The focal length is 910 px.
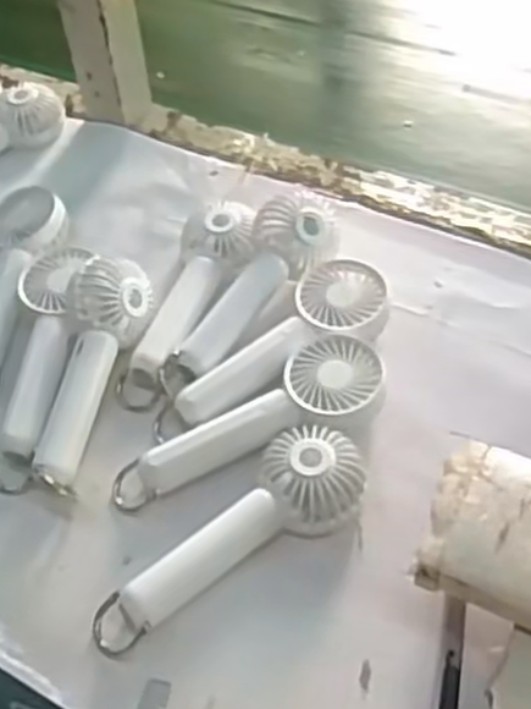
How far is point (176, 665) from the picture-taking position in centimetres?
45.2

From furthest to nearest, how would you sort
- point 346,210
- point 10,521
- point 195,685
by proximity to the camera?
1. point 346,210
2. point 10,521
3. point 195,685

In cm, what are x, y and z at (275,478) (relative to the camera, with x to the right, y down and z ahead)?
(0.5, 6.5, 48.5)

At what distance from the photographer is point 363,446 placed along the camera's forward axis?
526 mm

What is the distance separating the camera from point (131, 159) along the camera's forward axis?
0.692 meters

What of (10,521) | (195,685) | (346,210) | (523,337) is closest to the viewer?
(195,685)

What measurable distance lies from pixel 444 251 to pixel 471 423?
136mm

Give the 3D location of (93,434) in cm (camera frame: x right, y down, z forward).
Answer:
(-10.1, 4.7, 53.5)

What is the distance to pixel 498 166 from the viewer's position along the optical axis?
69.6cm

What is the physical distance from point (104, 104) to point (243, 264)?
210 mm

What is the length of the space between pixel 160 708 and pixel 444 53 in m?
0.580

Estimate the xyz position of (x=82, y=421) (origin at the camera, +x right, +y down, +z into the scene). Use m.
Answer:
(-0.106, 0.039, 0.527)

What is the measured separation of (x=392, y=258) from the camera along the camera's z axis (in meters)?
0.612

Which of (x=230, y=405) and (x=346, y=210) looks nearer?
(x=230, y=405)

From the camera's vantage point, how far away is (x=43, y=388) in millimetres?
536

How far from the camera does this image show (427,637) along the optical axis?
1.491ft

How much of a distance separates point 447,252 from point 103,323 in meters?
0.237

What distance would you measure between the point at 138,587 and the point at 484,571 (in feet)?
0.554

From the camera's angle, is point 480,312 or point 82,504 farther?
point 480,312

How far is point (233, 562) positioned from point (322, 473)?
65mm

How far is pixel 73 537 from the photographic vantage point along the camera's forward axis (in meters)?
0.501

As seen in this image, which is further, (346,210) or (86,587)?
(346,210)

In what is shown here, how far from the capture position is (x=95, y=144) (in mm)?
703
